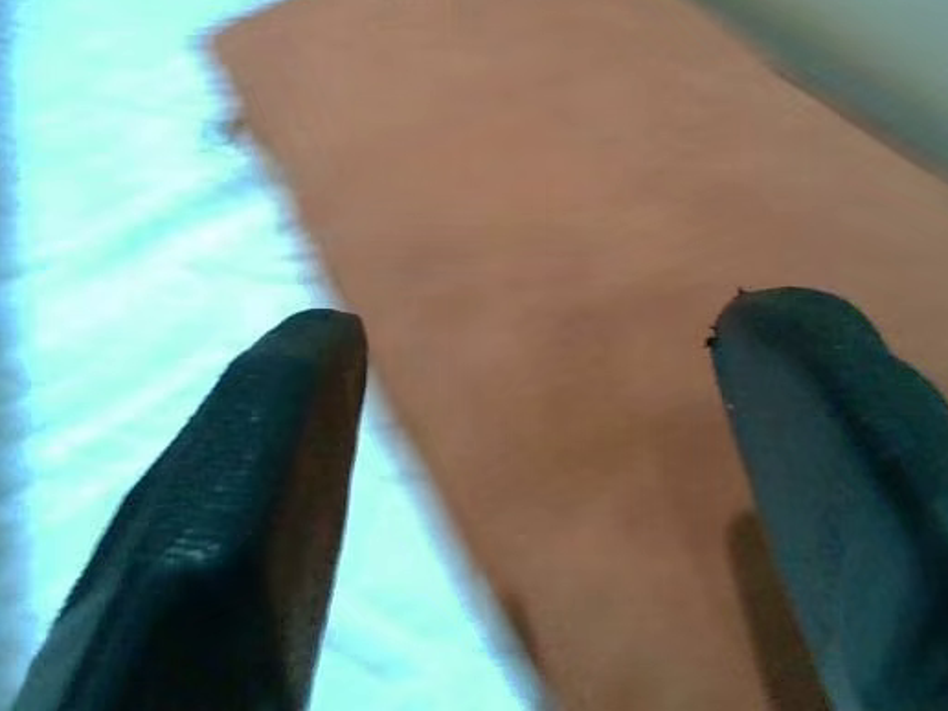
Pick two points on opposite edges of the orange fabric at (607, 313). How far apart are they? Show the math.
Real size: about 18.5 cm
Edge pixels: (402, 422), (901, 158)
Size in pixels = sqrt((901 - 402)^2 + (422 - 158)^2) = 565 px
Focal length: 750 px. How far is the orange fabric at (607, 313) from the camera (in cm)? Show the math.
Depth = focal length * real size / size in pixels = 750 * 18.5 / 565 = 24.6 cm
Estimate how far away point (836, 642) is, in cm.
7.1
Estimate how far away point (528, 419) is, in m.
0.202
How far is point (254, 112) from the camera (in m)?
0.331
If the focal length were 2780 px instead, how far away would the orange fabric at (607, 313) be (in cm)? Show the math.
Depth = focal length * real size / size in pixels = 2780 * 18.5 / 565 = 91.0 cm
